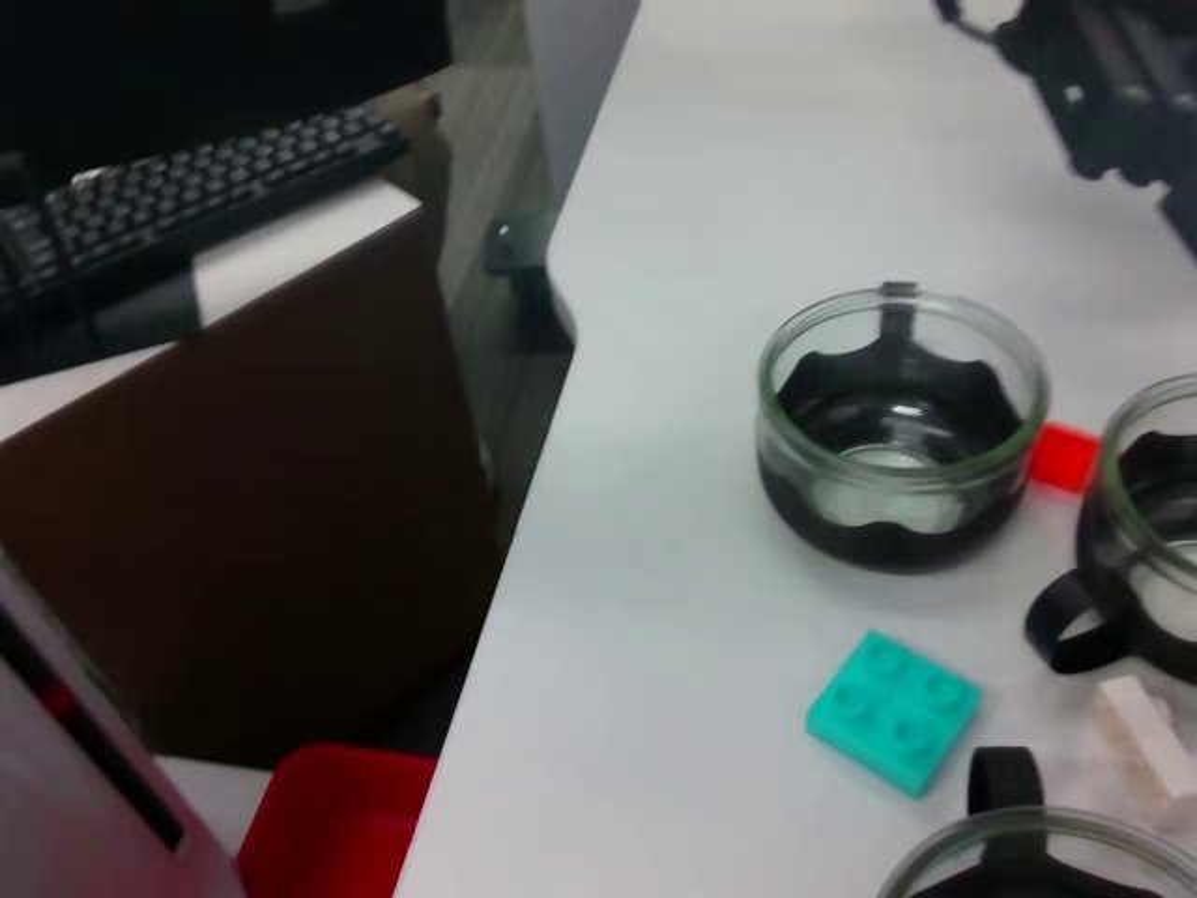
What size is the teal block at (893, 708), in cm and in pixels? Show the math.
Real span ≈ 3.2 cm
Endpoints: (860, 763), (926, 657)
Span in the image = √((926 - 860)² + (763 - 657)²) = 125 px
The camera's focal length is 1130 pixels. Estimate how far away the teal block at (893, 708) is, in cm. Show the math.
Depth = focal length × real span / span in the image = 1130 × 3.2 / 125 = 28.9 cm
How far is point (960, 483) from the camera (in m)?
0.285
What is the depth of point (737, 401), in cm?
36.3
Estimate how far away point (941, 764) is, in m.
0.272
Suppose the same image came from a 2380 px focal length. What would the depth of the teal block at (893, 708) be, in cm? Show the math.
Depth = focal length × real span / span in the image = 2380 × 3.2 / 125 = 60.9 cm
